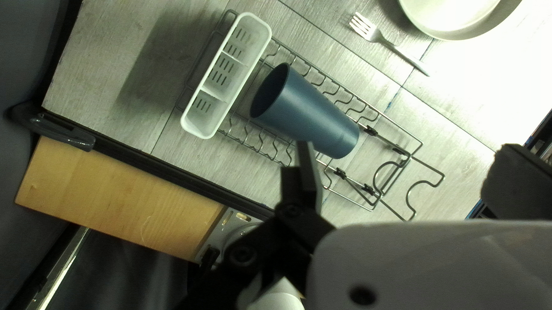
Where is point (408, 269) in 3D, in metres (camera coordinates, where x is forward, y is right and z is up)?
(0.069, 0.030, -0.026)

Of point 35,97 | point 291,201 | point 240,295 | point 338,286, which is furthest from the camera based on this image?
point 35,97

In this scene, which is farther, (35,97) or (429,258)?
(35,97)

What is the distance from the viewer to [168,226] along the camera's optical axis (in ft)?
1.720

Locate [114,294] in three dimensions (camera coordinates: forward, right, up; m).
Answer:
(0.501, -0.260, -0.227)

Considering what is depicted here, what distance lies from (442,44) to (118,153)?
0.542 meters

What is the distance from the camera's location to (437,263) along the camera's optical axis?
0.070 meters

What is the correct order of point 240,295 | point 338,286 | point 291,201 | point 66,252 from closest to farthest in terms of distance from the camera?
1. point 338,286
2. point 240,295
3. point 291,201
4. point 66,252

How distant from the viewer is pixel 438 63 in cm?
52.0

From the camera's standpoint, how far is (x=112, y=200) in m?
0.491

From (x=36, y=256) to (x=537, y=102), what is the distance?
923 mm

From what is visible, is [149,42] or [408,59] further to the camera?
[408,59]

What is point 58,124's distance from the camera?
1.399 ft

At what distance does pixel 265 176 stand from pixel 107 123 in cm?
25.4

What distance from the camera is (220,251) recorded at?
55.9 cm

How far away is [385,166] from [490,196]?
43.3cm

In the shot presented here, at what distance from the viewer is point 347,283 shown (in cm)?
6.8

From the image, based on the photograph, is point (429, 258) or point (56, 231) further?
point (56, 231)

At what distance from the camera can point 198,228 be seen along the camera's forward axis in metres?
0.537

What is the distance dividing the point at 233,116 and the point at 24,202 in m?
0.341

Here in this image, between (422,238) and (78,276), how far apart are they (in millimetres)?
569

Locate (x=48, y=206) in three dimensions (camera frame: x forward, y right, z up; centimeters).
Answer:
(47.6, -34.9, -8.0)

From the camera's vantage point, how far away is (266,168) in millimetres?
523
